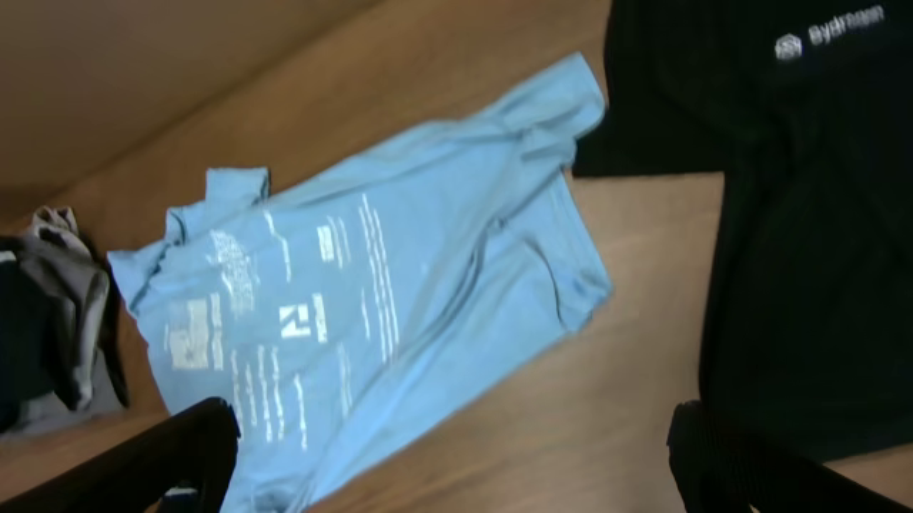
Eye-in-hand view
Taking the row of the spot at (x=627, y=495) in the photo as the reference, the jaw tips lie above it.
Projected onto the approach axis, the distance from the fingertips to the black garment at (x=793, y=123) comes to 33 cm.
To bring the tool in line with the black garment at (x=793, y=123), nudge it right.
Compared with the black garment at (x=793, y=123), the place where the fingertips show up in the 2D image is lower.
